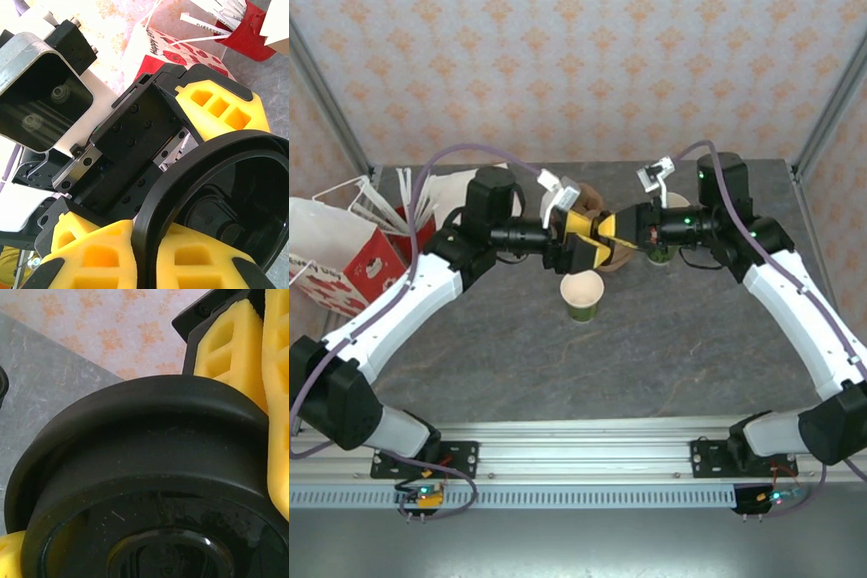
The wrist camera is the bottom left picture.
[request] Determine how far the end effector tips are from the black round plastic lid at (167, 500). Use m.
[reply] About 0.033 metres straight-line.
